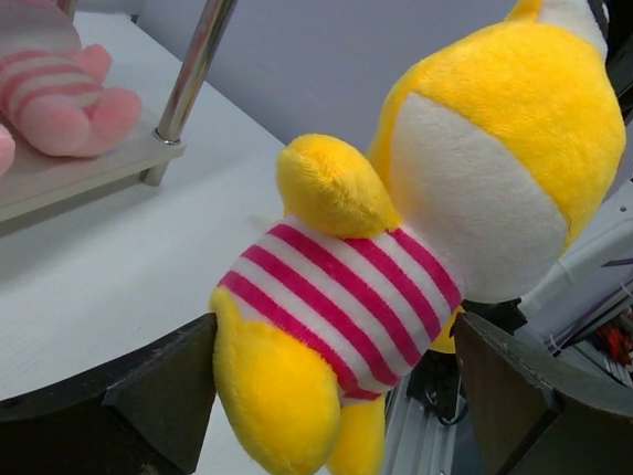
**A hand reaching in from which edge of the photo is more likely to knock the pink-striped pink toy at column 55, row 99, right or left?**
left

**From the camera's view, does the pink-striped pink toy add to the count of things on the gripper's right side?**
no

